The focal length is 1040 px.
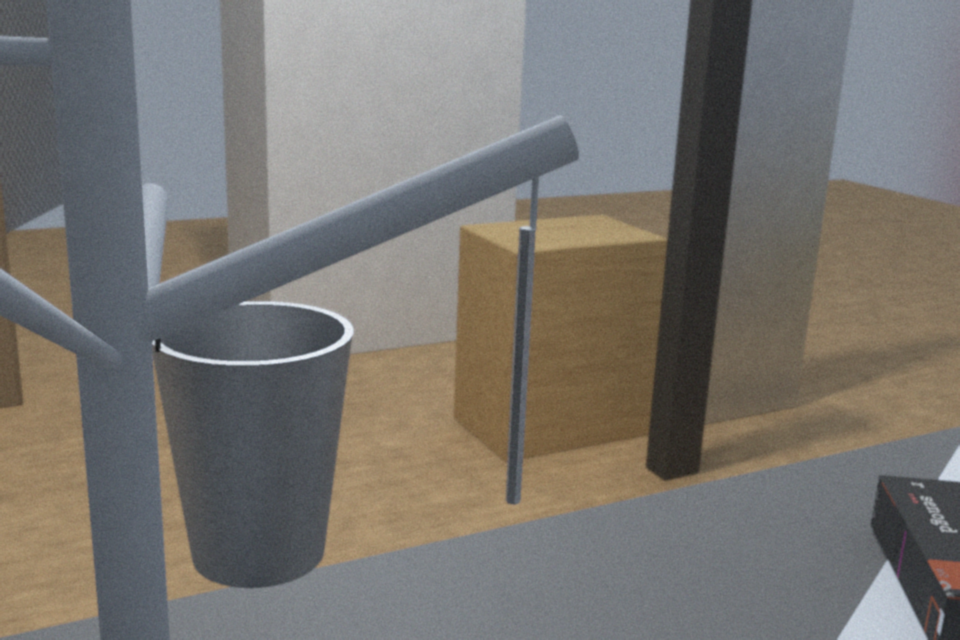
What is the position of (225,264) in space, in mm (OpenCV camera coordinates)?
(-60, -13, 245)

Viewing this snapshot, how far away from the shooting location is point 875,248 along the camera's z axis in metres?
4.732

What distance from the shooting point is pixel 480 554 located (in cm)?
51.2

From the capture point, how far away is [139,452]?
0.250 m

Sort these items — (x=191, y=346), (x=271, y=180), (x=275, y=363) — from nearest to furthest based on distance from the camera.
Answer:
(x=275, y=363) < (x=191, y=346) < (x=271, y=180)

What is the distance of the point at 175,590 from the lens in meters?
1.877

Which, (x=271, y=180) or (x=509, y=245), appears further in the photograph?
(x=271, y=180)

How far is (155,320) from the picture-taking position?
0.242m

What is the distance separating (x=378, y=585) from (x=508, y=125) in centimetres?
273.8

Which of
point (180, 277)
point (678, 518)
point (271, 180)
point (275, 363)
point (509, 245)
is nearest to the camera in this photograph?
point (180, 277)

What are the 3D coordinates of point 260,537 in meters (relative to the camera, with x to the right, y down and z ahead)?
(-0.083, 0.082, 0.389)

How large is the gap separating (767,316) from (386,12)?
131.7cm

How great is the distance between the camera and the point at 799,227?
264.7cm

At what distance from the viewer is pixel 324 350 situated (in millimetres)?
376

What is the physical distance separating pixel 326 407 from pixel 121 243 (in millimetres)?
161

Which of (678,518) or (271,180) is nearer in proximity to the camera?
(678,518)

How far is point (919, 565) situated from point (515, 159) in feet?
1.077

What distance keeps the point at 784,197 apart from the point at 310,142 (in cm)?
127.2

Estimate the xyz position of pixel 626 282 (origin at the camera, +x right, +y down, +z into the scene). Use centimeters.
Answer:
(34.6, -8.9, 244.6)

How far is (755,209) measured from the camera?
2.562 metres

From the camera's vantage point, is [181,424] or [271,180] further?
[271,180]

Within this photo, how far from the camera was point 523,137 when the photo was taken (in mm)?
251

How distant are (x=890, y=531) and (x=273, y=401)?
12.76 inches
